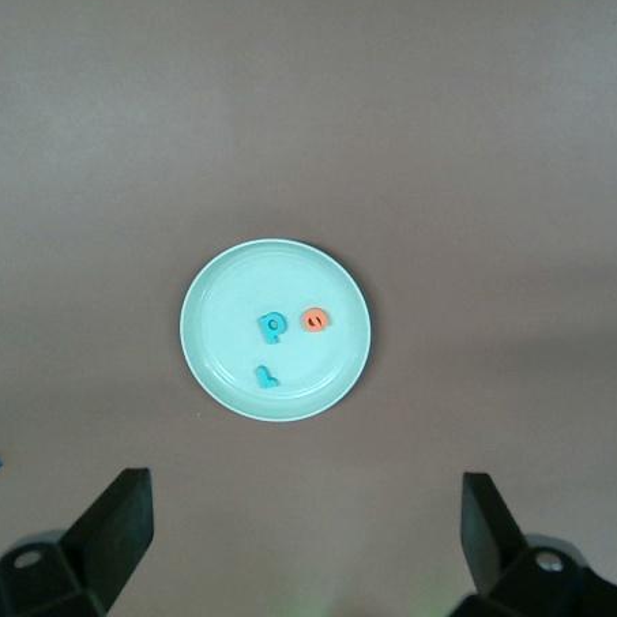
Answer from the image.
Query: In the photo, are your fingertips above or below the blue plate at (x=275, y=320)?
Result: below
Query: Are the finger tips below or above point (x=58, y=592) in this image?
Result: above
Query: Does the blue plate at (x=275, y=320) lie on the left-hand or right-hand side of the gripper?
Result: left
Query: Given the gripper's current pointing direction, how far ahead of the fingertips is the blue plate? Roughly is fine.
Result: 402 millimetres
